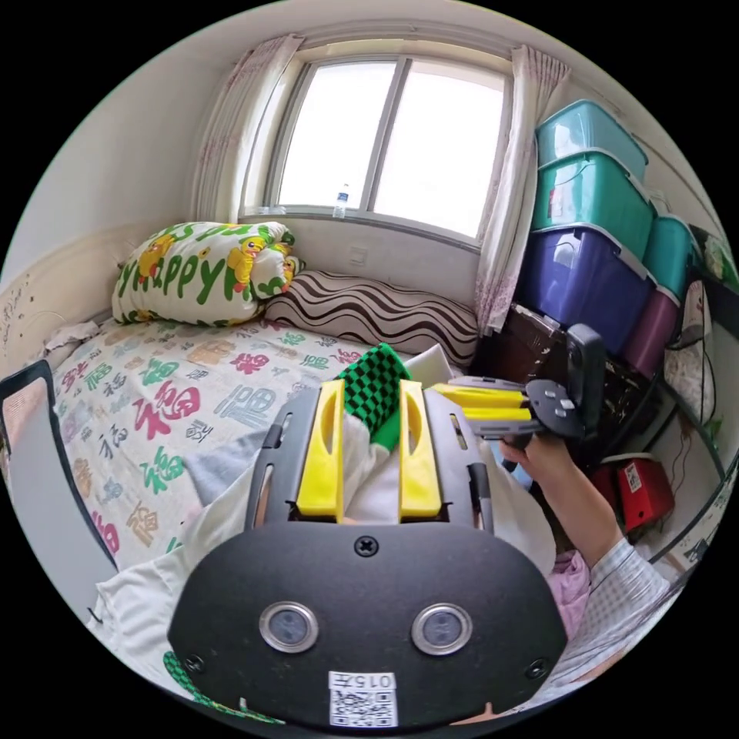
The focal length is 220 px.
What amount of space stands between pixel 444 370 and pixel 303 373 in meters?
0.446

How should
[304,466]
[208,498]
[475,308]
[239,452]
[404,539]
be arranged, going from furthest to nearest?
[475,308]
[239,452]
[208,498]
[304,466]
[404,539]

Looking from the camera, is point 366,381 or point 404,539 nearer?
point 404,539

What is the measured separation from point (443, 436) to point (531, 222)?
3.291 feet

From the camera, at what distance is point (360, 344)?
823 millimetres

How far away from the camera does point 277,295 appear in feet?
2.674

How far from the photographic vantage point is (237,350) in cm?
63.7

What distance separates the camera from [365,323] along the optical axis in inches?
31.64

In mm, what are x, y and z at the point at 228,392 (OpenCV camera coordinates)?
(-365, 34, 475)

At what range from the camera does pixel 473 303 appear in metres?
0.963

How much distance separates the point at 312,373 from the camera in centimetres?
61.4

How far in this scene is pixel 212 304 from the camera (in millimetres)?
645

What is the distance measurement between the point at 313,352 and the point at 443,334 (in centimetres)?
47.6

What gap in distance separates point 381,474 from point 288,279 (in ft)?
2.891

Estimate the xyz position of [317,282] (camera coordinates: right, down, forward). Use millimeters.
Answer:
(-239, -416, 860)

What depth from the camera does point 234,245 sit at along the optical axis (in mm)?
597

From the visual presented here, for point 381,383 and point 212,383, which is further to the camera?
point 212,383

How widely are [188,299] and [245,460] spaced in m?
0.815

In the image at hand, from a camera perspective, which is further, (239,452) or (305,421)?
(239,452)

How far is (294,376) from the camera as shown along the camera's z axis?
1.911ft

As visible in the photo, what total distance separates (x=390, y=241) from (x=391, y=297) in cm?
32.6

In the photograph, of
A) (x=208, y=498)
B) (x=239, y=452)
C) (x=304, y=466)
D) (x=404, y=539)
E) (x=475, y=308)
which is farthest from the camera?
(x=475, y=308)

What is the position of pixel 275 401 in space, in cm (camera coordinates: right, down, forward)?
(-23.4, 5.3, 49.1)
